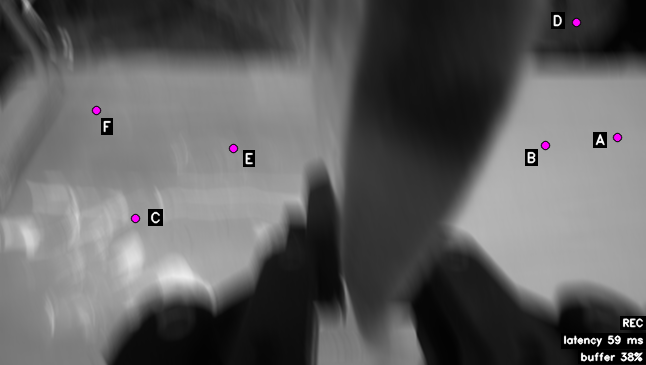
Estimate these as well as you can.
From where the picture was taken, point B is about 256 mm away.
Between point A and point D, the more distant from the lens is point D.
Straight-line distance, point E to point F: 107 mm.
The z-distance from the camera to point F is 238 mm.
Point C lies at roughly 190 mm from the camera.
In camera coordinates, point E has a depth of 228 mm.
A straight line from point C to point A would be 364 mm long.
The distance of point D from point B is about 1919 mm.
